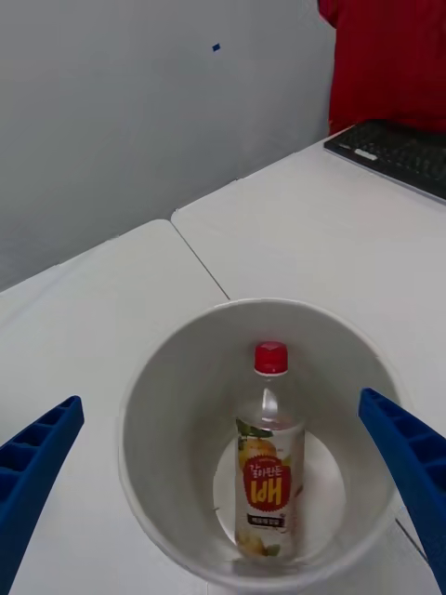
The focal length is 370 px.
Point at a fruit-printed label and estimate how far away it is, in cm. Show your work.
Position in the image: (268, 478)
Edges: (236, 488), (301, 489)
Size in the image = sqrt((301 - 236)**2 + (489 - 488)**2) = 65 px
Real size ~ 6.4 cm
Distance from the camera = focal length * real size / size in the image = 370 * 6.4 / 65 = 36.4 cm
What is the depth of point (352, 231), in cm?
68.9
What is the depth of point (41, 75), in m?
1.076
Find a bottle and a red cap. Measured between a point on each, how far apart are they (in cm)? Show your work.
Bottle: at (269, 439), depth ~ 32.9 cm
Red cap: at (269, 356), depth ~ 34.2 cm
Difference in the image plane ~ 7.3 cm
Depth difference = 34.2 - 32.9 = 1.3 cm
Total distance = sqrt(difference in the image plane**2 + depth difference**2) = sqrt(7.3**2 + 1.3**2) = 7.4 cm
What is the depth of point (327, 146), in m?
0.884
